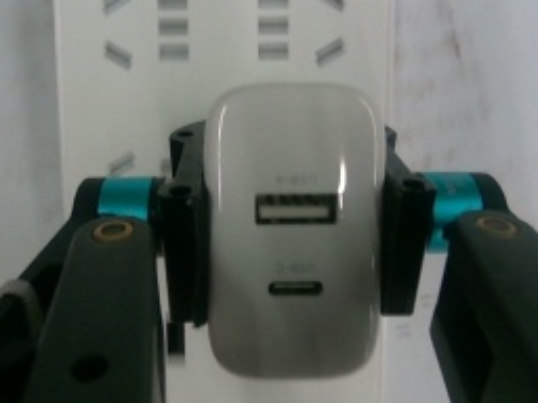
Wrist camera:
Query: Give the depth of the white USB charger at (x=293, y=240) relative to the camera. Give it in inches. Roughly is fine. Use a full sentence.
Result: In camera coordinates, the white USB charger at (x=293, y=240) has a depth of 3 inches.
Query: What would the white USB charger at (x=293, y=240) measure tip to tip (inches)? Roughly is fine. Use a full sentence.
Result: The maximum extent of the white USB charger at (x=293, y=240) is roughly 2 inches.
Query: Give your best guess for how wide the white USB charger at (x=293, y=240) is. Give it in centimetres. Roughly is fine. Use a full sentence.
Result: A grasp on the white USB charger at (x=293, y=240) requires a jaw opening of about 3 centimetres.
